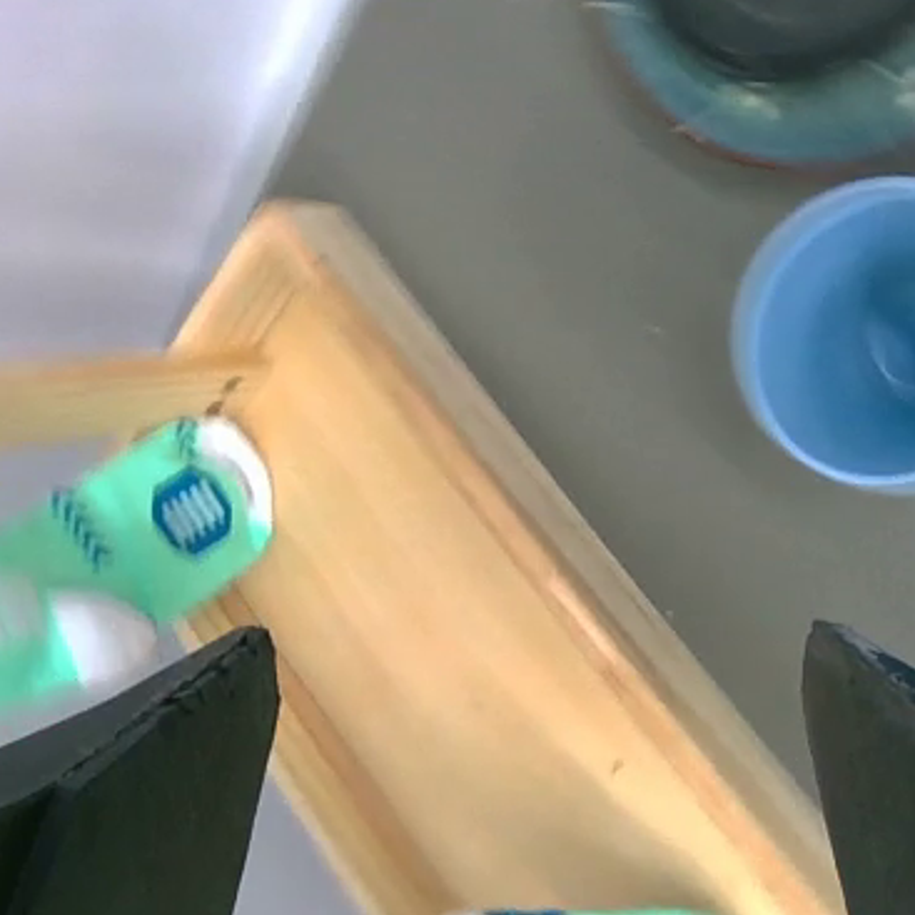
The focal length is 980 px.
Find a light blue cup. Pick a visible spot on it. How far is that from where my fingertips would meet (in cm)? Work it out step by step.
Where the fingertips would meet: pixel (534, 648), depth ≈ 14.9 cm
Light blue cup: pixel (901, 310), depth ≈ 39.4 cm
Forward = object depth - fingertip depth = 39.4 - 14.9 = 24.5 cm
Right of the fingertips ≈ 15.0 cm
Down from the fingertips ≈ -10.5 cm
Total distance = √(forward² + right² + down²) = √(24.5² + 15.0² + (-10.5)²) = 30.6 cm
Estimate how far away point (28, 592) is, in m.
0.44
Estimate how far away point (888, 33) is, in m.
0.35
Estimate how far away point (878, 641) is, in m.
0.42
